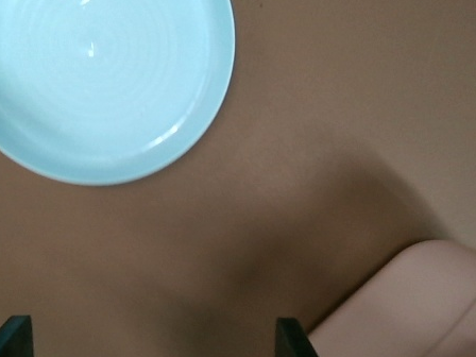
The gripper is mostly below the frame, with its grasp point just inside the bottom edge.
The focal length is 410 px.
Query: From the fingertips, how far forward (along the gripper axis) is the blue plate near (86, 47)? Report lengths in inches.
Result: approx. 5 in
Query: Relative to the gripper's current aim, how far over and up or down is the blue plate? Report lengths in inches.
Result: 2 in to the left; 6 in up
